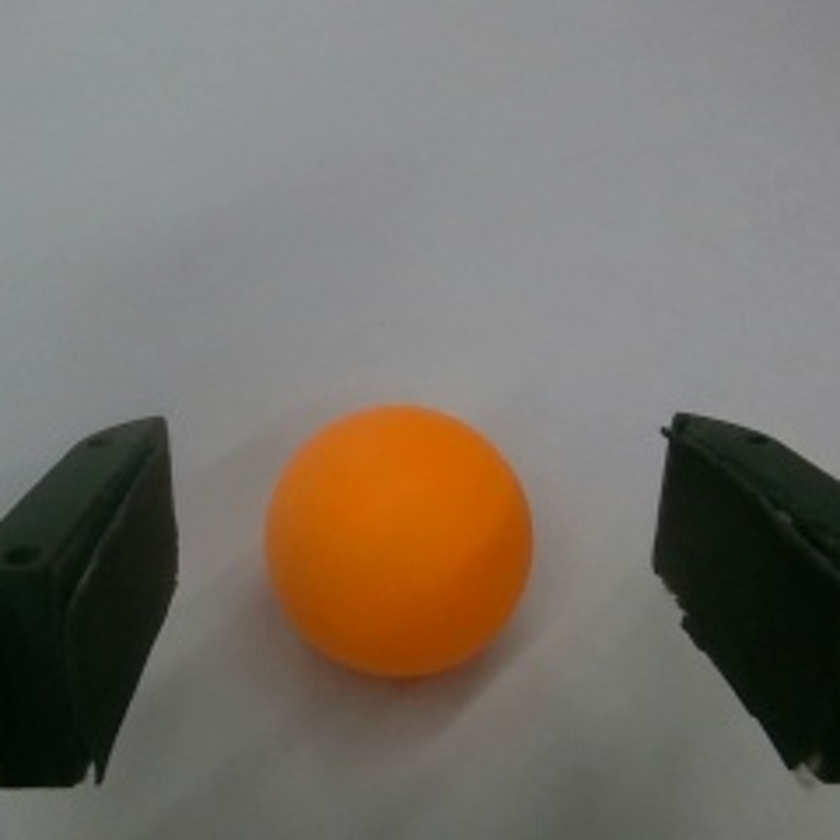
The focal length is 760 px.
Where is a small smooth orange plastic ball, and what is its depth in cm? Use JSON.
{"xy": [397, 523], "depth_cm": 10.1}
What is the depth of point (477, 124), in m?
0.196
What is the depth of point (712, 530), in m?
0.086
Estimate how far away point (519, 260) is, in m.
0.173
